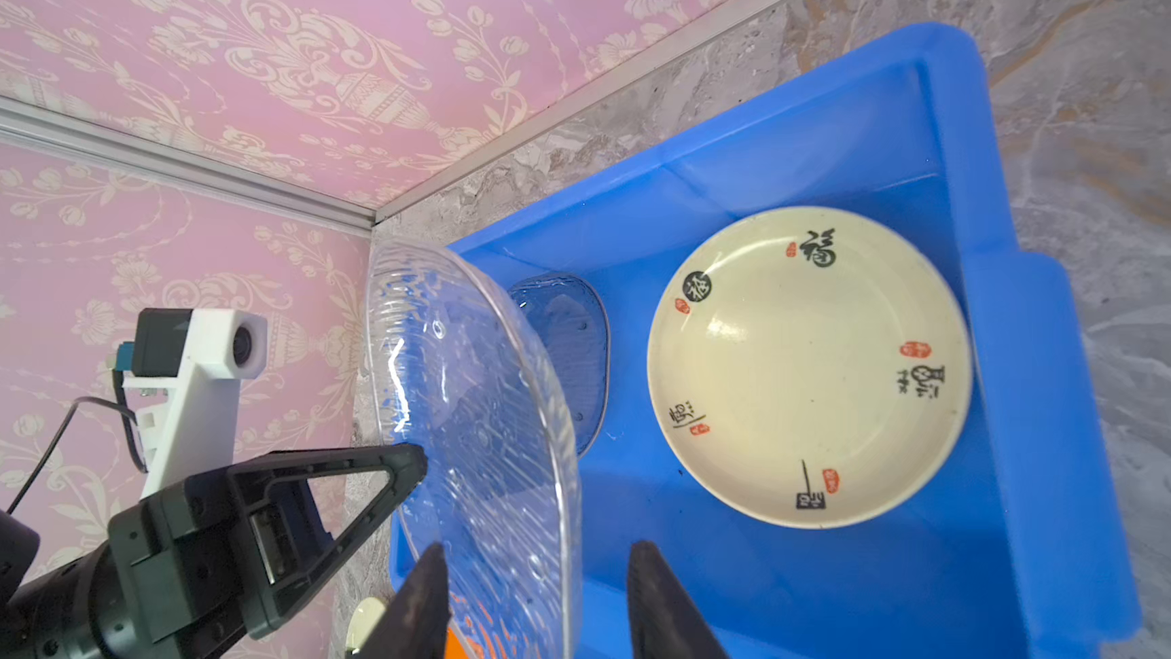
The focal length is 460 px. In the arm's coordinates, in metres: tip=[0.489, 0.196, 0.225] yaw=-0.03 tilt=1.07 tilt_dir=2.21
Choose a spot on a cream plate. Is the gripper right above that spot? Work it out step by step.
Cream plate: at (807, 365)
Going straight down, the gripper lands at: (824, 503)
Offset right in the image ≈ -0.001 m
Offset up in the image ≈ 0.061 m
Image right, in the arm's axes = (cos(yaw), sin(yaw)) = (cos(-0.03), sin(-0.03)) = (1.000, -0.030)
Image up, in the arm's axes = (-sin(yaw), cos(yaw)) = (0.030, 1.000)
Move = offset right × image right + offset up × image up = -0.001 × (1.000, -0.030) + 0.061 × (0.030, 1.000) = (0.001, 0.061) m
Goal = tip + move = (0.489, 0.196) + (0.001, 0.061) = (0.490, 0.257) m
Distance to move = √(0.001² + 0.061²) = 0.061 m
Lined up (within 0.02 m)? 0.061 ≥ 0.02, so no
